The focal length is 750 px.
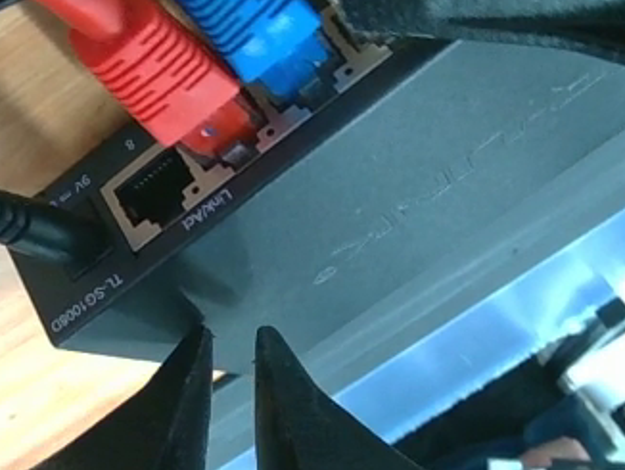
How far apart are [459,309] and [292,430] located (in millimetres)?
301

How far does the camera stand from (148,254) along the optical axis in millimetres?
116

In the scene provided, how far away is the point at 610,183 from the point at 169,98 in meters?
0.28

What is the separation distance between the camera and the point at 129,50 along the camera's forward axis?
8.8 centimetres

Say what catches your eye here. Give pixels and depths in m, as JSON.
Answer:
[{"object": "switch", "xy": [413, 248], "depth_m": 0.177}]

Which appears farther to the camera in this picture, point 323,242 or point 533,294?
point 533,294

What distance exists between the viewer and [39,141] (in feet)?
0.37

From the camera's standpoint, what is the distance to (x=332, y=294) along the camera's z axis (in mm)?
171

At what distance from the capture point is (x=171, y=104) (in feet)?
0.32

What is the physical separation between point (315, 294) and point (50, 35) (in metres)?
0.09

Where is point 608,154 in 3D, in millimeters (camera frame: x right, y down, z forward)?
(115, -32, 305)

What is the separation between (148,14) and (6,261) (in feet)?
0.23

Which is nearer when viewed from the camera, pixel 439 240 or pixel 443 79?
pixel 443 79

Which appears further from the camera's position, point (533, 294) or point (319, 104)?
point (533, 294)

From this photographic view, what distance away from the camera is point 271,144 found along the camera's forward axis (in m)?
0.11

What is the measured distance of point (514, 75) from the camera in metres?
0.13

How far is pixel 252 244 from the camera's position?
5.02 inches

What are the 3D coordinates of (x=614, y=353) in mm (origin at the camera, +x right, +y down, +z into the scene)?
(387, 154, 1008)
